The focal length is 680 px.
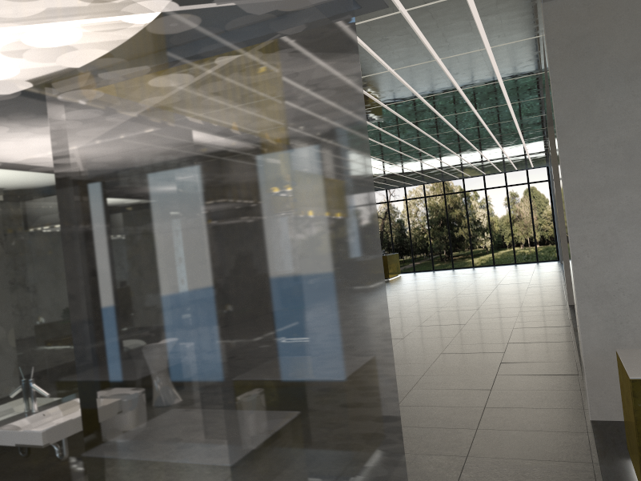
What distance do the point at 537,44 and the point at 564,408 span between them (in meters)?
7.22

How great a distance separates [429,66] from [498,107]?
7117 millimetres

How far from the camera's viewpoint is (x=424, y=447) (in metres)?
8.88

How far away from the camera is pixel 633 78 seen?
31.7 ft

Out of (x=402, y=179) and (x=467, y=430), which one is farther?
(x=402, y=179)

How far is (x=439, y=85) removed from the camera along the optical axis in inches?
665

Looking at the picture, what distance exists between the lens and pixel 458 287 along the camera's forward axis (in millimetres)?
33450

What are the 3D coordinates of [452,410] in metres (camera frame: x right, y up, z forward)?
(1.81, -2.47, 10.66)

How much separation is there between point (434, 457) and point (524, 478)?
1070 mm

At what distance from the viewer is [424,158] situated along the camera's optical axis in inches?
1284

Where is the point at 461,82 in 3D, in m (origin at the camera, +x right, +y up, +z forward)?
(3.02, 3.56, 16.93)

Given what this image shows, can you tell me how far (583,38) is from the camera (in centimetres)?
980

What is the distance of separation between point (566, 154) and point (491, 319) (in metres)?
11.6

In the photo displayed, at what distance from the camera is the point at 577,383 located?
12.1 m

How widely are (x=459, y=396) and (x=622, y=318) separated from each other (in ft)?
9.13

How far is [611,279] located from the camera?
9780mm

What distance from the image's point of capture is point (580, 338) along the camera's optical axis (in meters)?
9.89

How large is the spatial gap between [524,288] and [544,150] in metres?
9.50

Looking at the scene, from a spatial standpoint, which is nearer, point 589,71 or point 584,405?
point 589,71

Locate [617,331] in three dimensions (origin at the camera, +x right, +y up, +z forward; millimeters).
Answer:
(3541, -1152, 9784)

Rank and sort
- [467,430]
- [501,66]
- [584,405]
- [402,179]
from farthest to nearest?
1. [402,179]
2. [501,66]
3. [584,405]
4. [467,430]

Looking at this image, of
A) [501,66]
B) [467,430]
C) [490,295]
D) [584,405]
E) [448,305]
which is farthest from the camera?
[490,295]

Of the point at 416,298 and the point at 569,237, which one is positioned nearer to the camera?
the point at 569,237
